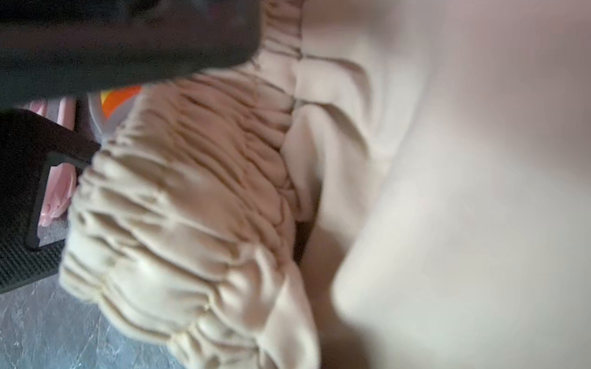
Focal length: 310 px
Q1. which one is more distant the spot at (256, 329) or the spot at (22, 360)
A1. The spot at (22, 360).

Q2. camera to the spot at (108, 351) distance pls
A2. 13.1 cm.

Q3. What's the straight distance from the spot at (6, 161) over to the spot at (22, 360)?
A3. 12.8 cm.

